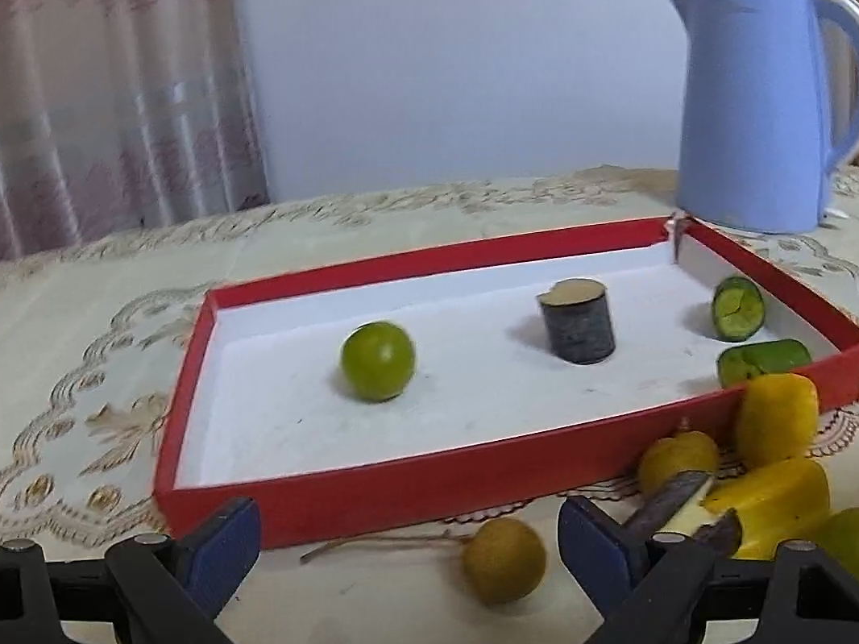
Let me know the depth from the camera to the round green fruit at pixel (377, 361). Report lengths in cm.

27.1

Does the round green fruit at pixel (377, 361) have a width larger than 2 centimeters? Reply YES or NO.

YES.

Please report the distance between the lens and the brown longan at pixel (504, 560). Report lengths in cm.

17.3

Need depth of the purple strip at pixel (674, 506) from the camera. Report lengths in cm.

16.3

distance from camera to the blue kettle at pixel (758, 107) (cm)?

42.6

